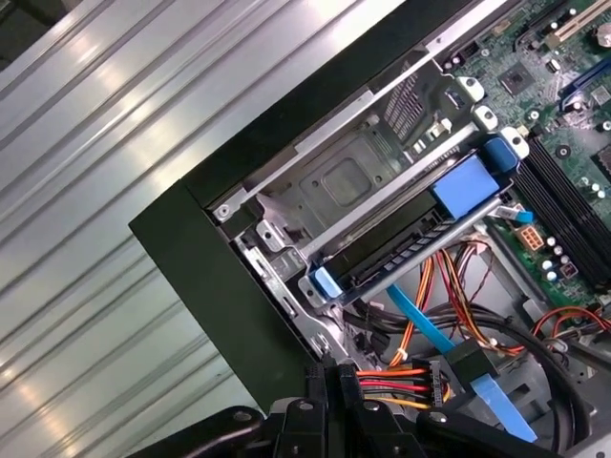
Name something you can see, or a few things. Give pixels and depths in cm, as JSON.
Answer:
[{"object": "disk", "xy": [401, 250], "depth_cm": 19.1}]

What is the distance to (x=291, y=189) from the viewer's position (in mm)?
343

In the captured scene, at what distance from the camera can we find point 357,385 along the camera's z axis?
0.12m

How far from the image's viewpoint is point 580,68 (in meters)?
0.31

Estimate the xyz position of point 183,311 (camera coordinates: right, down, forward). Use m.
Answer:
(-0.118, 0.075, 0.364)

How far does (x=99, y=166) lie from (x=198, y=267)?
256mm

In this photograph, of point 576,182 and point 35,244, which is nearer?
point 576,182

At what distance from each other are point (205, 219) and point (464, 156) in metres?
0.13

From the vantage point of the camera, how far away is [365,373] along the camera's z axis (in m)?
0.17

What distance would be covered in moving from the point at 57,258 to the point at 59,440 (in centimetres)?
18.3

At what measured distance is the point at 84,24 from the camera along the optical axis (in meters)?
0.36

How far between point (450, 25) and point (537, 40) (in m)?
0.20

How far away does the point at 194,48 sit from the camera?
1.171 ft

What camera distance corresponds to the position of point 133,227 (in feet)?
0.60

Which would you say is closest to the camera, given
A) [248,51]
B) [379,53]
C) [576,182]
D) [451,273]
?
[379,53]

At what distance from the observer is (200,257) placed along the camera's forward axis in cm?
18.0

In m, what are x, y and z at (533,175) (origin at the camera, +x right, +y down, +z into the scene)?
(0.186, -0.048, 0.306)

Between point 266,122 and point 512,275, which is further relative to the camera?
point 512,275
